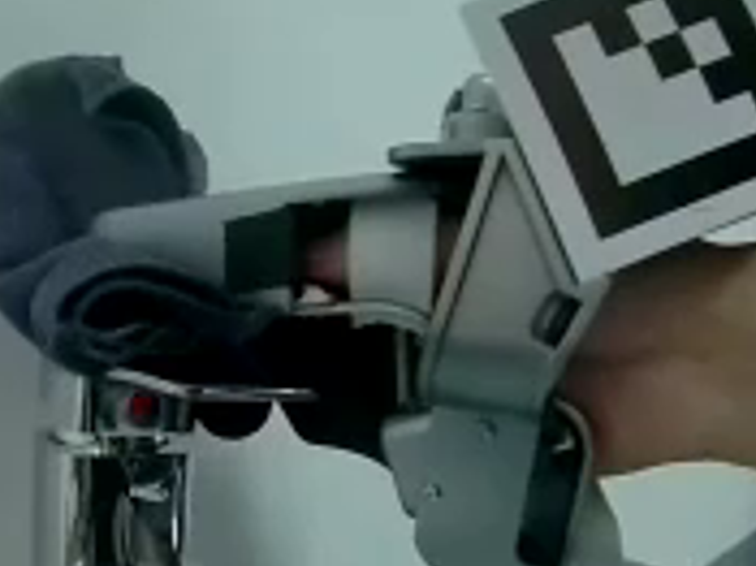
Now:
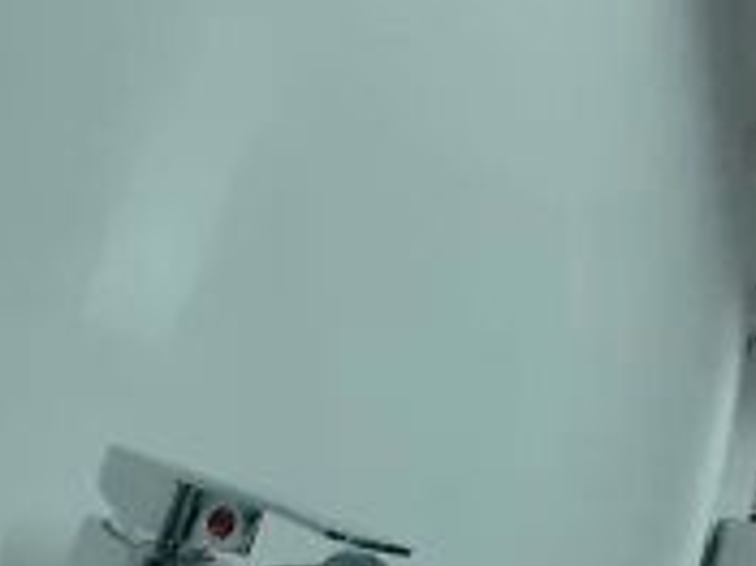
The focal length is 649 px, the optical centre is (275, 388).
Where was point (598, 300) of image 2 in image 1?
hidden
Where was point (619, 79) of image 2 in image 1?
out of view
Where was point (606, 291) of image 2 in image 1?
hidden
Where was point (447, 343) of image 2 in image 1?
hidden
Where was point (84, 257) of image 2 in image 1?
hidden
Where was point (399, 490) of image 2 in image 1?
hidden
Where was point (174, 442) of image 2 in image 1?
hidden
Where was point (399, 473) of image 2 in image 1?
hidden
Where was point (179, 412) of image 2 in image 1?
hidden
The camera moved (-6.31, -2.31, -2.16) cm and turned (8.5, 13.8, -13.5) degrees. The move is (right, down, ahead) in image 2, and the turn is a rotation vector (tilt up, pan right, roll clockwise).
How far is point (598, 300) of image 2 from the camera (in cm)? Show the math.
Same point in image 1: hidden, so can't triangulate
Depth by eye ≈ 76.4 cm
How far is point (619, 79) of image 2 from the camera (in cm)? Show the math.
Same point in image 1: out of view, so can't triangulate
Depth by eye ≈ 74.4 cm
